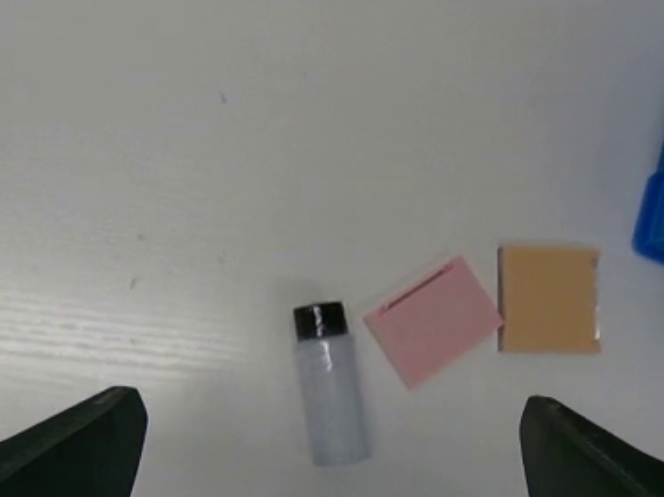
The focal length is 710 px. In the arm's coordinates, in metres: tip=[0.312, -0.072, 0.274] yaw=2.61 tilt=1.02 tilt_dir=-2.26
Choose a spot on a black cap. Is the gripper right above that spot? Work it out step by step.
Black cap: at (317, 320)
Where the gripper would land: (240, 408)
Offset right in the image ~ 0.039 m
Offset up in the image ~ 0.048 m
Image right, in the arm's axes = (cos(yaw), sin(yaw)) = (cos(2.61), sin(2.61)) = (-0.862, 0.507)
Image up, in the arm's axes = (-sin(yaw), cos(yaw)) = (-0.507, -0.862)
Move = offset right * image right + offset up * image up = 0.039 * (-0.862, 0.507) + 0.048 * (-0.507, -0.862) = (-0.058, -0.022) m
New position = tip + move = (0.312, -0.072) + (-0.058, -0.022) = (0.254, -0.094) m
Distance to move = sqrt((-0.058)**2 + (-0.022)**2) = 0.062 m
Lined up (within 0.02 m)? 0.062 >= 0.02, so no
